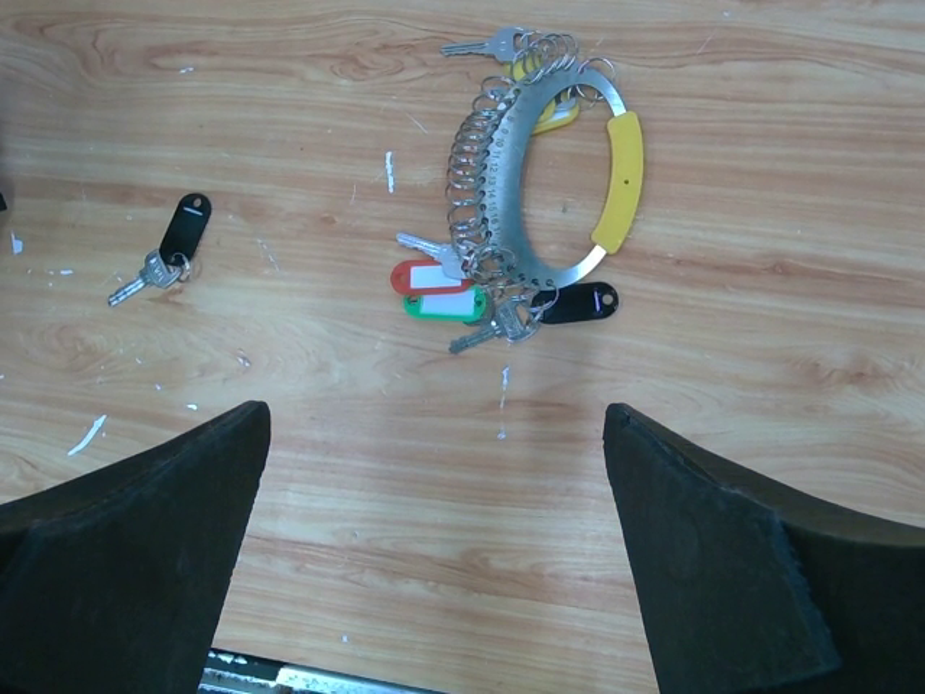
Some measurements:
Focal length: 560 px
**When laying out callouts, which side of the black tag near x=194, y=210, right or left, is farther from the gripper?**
Left.

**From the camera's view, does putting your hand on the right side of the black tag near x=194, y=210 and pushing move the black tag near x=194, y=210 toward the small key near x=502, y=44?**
No.

